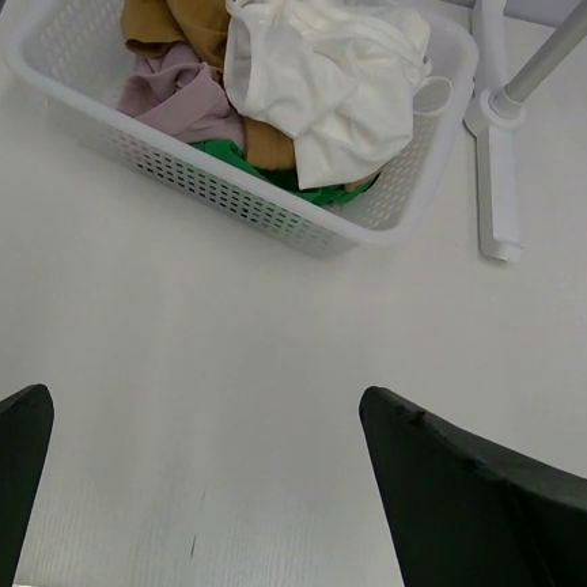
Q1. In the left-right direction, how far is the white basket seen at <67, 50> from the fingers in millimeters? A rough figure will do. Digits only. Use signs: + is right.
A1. -132

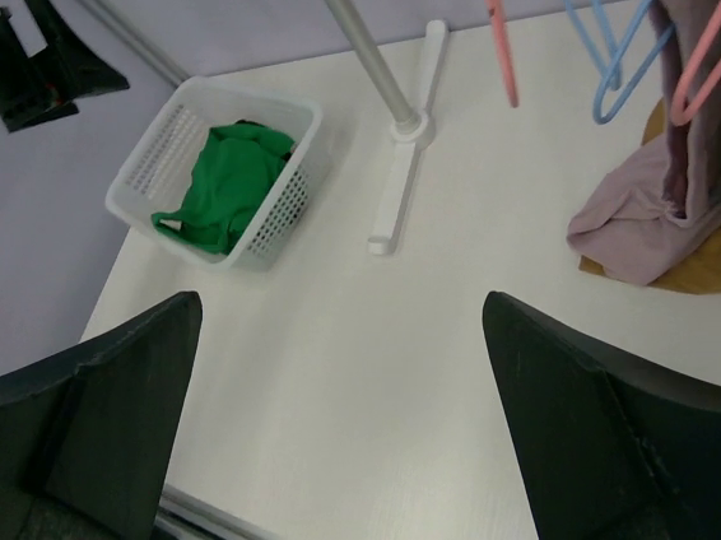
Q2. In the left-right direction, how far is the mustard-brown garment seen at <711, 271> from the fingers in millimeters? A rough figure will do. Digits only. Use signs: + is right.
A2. 326

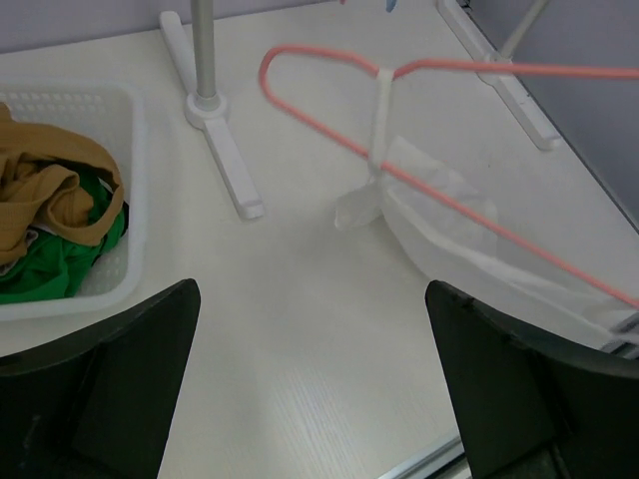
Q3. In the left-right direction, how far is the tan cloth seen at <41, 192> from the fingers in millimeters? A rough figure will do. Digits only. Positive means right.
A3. -250

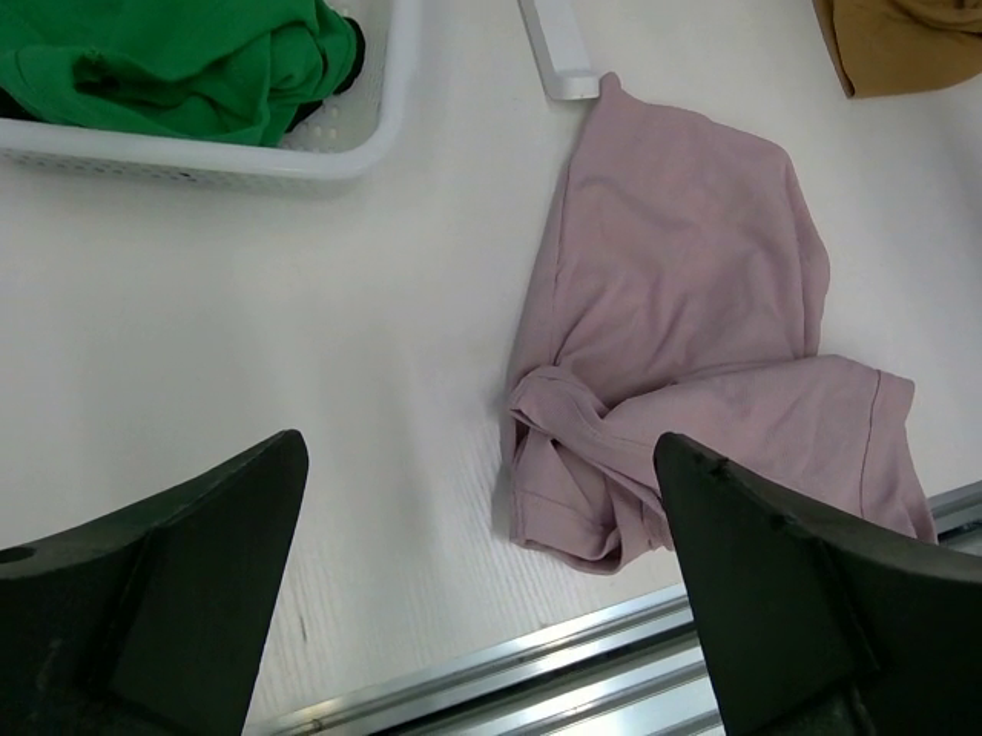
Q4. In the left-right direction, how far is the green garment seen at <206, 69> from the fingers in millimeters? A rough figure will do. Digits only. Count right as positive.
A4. -148

